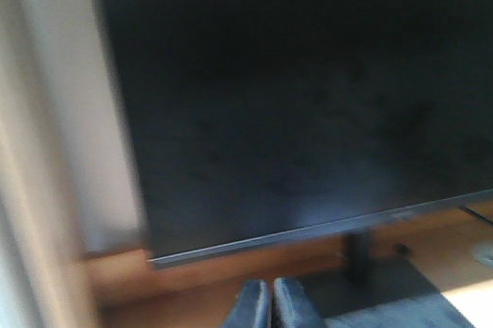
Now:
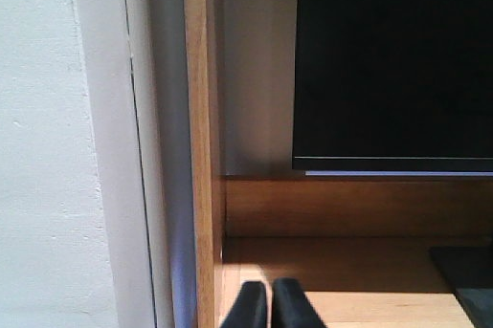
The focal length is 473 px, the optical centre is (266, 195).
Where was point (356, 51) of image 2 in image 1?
[186, 161]
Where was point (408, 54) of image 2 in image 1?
[234, 157]
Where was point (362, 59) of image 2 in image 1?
[193, 167]
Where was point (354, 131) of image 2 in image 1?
[200, 227]
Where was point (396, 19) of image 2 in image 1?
[217, 130]
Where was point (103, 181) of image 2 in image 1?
out of view
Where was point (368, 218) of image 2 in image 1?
[235, 262]
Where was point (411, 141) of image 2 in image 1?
[252, 225]
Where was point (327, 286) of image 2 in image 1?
out of view
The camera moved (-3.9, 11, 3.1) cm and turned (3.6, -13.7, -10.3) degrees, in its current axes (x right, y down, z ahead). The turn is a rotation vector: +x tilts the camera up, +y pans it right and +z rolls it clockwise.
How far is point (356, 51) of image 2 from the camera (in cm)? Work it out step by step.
In image 1: (186, 161)
Lens distortion: small
With the camera's turn undone = (186, 161) rotated by (-3.6, 13.7, 10.3) degrees = (304, 187)
Parallax in y = 187 - 51 = 136 px
Pixels from centre = 187 - 195 = -8 px
Depth = (focal length · move down - pixels from centre · move ahead) / parallax = (473 · 11 - (-8) · 3.1) / 136 = (5203 - (-24.8)) / 136 = 5227.8 / 136 = 38.4 cm
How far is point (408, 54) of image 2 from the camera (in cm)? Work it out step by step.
In image 1: (234, 157)
Lens distortion: small
With the camera's turn undone = (234, 157) rotated by (-3.6, 13.7, 10.3) degrees = (352, 192)
Parallax in y = 192 - 54 = 138 px
Pixels from centre = 192 - 195 = -3 px
Depth = (focal length · move down - pixels from centre · move ahead) / parallax = (473 · 11 - (-3) · 3.1) / 138 = (5203 - (-9.3)) / 138 = 5212.3 / 138 = 37.8 cm
